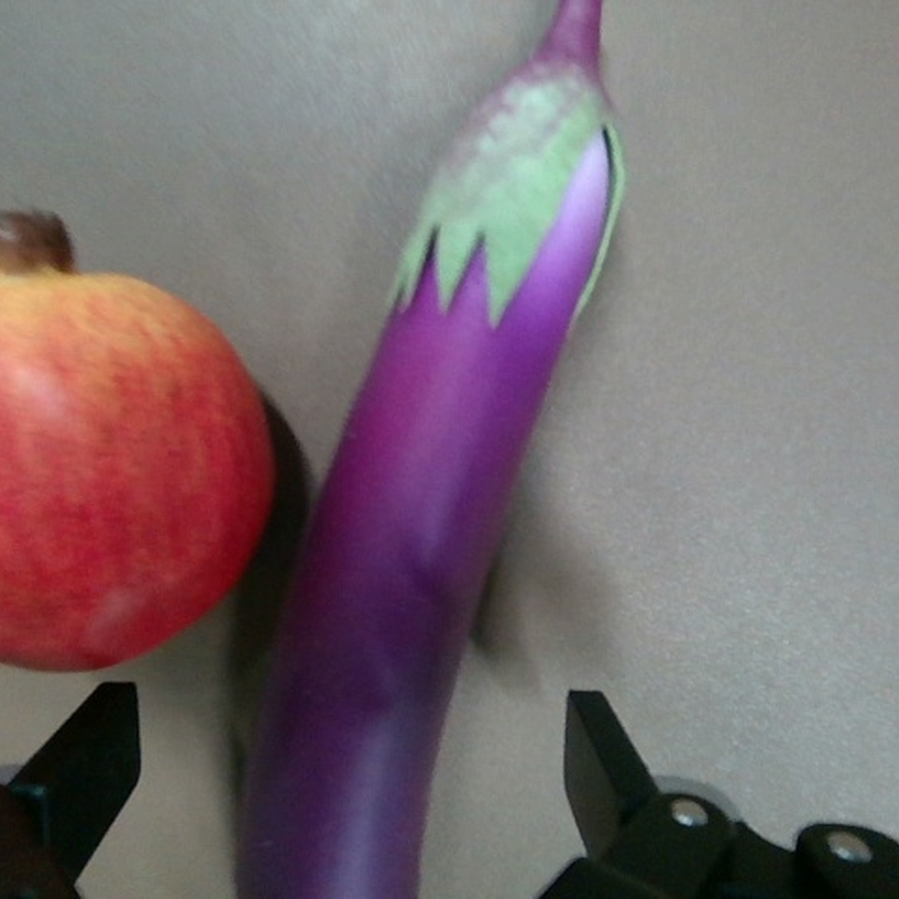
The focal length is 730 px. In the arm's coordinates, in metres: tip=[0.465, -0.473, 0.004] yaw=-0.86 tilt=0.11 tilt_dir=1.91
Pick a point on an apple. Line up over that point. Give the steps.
Apple: pixel (47, 471)
Spot straight below the gripper: (353, 732)
Offset right in the picture ~ -0.035 m
Offset up in the picture ~ 0.064 m
Picture right, in the arm's axes = (cos(yaw), sin(yaw)) = (cos(-0.86), sin(-0.86)) = (0.652, -0.758)
Picture up, in the arm's axes = (-sin(yaw), cos(yaw)) = (0.758, 0.652)
Move = offset right * picture right + offset up * picture up = -0.035 * (0.652, -0.758) + 0.064 * (0.758, 0.652) = (0.026, 0.068) m
Goal = tip + move = (0.465, -0.473) + (0.026, 0.068) = (0.491, -0.405) m
Length of the move = sqrt(0.026**2 + 0.068**2) = 0.073 m
Lined up to begin with (within 0.02 m)? 0.073 >= 0.02, so no
